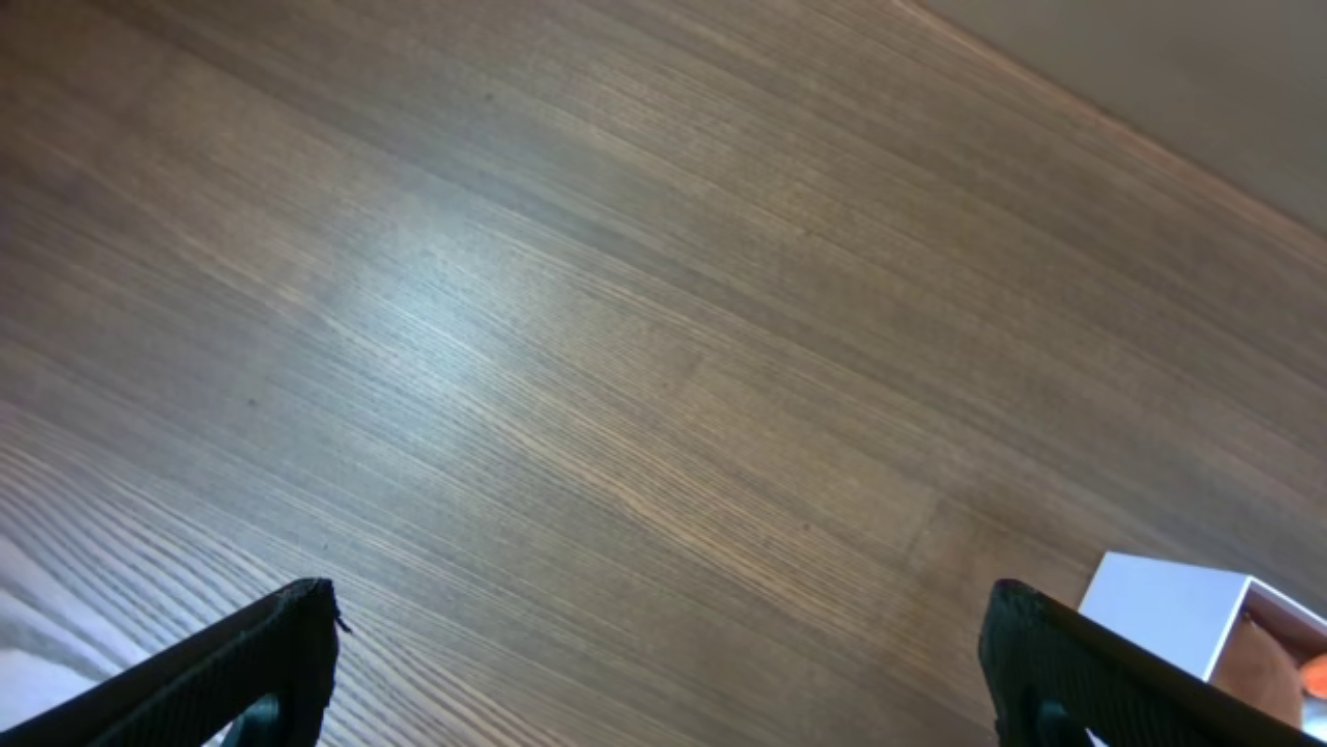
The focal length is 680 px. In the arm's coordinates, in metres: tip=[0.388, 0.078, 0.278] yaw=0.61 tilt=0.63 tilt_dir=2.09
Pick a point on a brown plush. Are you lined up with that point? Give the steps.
Brown plush: pixel (1255, 675)
Going straight down, the gripper lands at: (627, 520)
Offset right in the image ≈ 0.291 m
Offset up in the image ≈ -0.065 m
Image right, in the arm's axes = (cos(yaw), sin(yaw)) = (cos(0.61), sin(0.61)) = (0.820, 0.573)
Image up, in the arm's axes = (-sin(yaw), cos(yaw)) = (-0.573, 0.820)
Move = offset right * image right + offset up * image up = 0.291 * (0.820, 0.573) + (-0.065) * (-0.573, 0.820) = (0.276, 0.113) m
Target = tip + move = (0.388, 0.078) + (0.276, 0.113) = (0.664, 0.191) m
Length of the move = sqrt(0.276^2 + 0.113^2) = 0.298 m
Lined up (within 0.02 m)? 0.298 >= 0.02, so no
